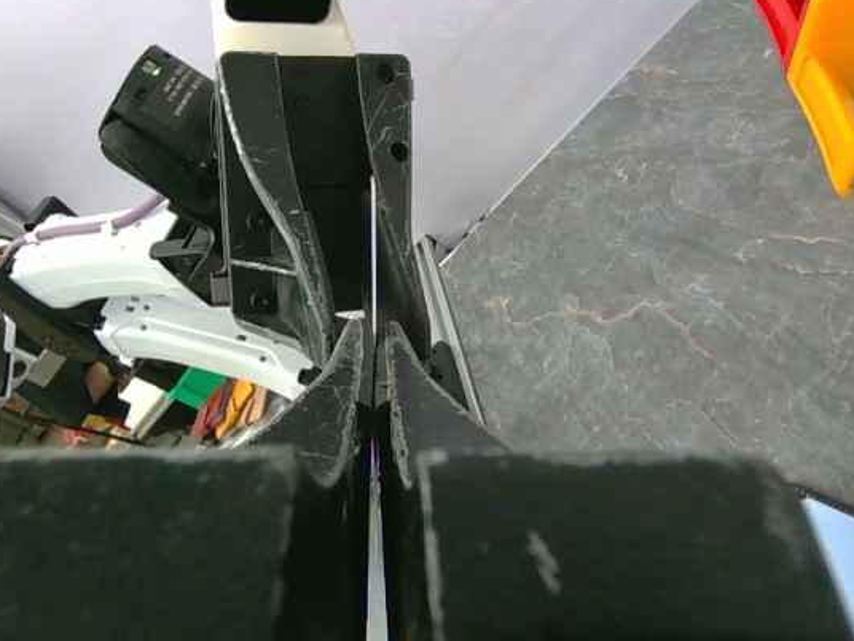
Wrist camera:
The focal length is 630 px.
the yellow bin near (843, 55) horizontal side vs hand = right
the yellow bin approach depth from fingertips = 27.9 centimeters
